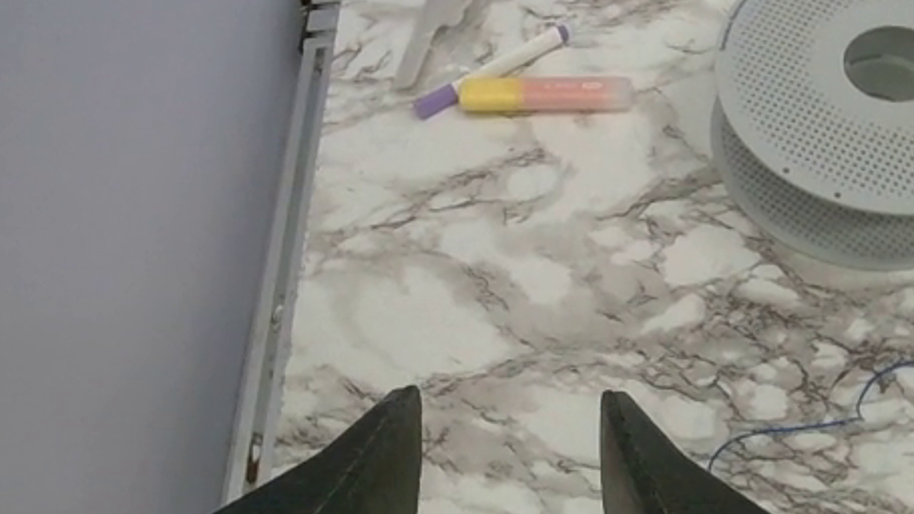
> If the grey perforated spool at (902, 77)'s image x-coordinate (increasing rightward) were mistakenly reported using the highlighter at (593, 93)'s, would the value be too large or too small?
too small
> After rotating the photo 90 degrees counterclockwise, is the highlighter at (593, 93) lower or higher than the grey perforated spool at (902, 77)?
lower
